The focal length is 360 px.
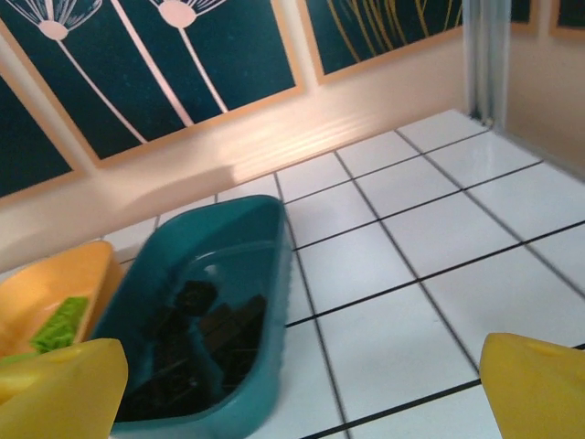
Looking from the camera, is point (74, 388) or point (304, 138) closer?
point (74, 388)

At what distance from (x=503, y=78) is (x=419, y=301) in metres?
0.396

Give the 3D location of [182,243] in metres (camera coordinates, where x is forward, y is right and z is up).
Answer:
(0.425, -0.129, -0.024)

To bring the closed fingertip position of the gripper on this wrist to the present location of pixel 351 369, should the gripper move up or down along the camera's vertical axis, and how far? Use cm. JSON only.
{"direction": "down", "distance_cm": 7.9}

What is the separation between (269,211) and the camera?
0.392 meters

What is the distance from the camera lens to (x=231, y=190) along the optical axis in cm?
56.9

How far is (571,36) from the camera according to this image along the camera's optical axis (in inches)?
15.64

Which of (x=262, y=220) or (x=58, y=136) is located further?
(x=58, y=136)

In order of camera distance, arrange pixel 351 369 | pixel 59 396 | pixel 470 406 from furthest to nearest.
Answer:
pixel 351 369 → pixel 470 406 → pixel 59 396

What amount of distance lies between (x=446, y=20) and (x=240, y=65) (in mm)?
295

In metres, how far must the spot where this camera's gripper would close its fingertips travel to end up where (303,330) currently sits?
0.237

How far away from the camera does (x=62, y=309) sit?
416mm

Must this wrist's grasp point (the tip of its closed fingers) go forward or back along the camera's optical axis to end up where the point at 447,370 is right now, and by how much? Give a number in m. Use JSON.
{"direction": "forward", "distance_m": 0.163}

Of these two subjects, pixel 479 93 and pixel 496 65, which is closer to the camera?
pixel 496 65

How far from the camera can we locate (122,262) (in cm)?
50.3

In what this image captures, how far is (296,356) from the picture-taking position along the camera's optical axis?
11.93 inches

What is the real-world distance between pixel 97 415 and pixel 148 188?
523 millimetres

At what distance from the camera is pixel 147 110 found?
0.502m

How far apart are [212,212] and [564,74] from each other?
442 millimetres

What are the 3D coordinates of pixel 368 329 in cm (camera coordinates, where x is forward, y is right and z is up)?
(30.3, 6.4, -8.9)

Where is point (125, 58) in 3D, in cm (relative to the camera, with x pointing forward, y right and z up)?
(46.4, -21.6, 21.4)

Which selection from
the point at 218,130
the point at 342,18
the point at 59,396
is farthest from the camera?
the point at 218,130

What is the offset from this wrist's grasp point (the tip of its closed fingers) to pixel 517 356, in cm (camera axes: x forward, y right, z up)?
(-1.5, 4.7, 0.6)

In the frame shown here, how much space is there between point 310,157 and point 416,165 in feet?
0.571

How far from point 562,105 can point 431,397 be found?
15.74 inches

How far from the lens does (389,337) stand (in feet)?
0.956

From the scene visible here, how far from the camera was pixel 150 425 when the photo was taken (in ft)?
0.706
